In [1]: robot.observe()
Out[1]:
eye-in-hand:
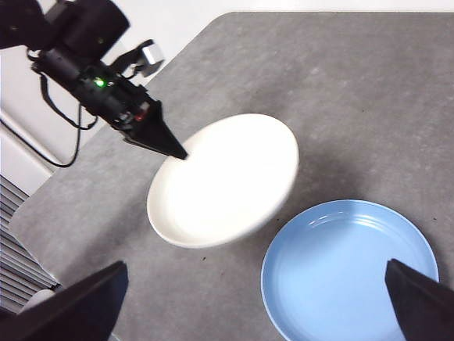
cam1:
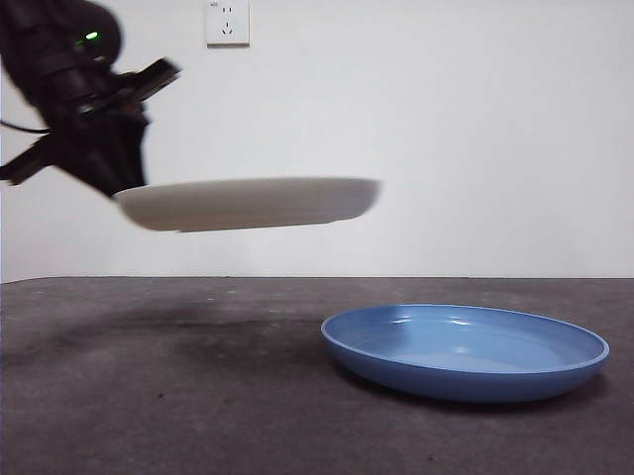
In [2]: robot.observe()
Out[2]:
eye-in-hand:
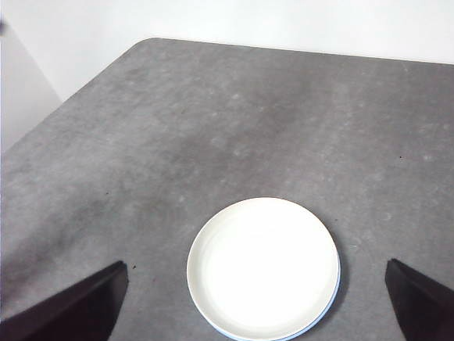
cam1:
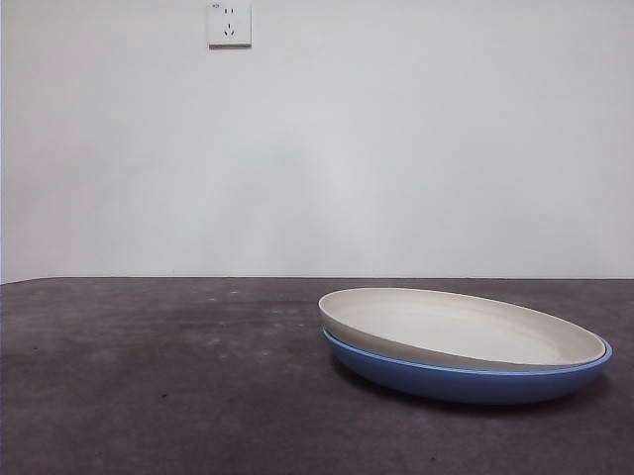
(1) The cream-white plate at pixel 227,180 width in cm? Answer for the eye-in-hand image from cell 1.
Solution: Just about 19.0 centimetres.
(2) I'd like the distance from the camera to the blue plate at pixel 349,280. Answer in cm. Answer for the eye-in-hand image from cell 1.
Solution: Maybe 41.7 centimetres.
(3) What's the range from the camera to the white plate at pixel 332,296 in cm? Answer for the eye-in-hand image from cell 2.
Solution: Approximately 43.5 centimetres.
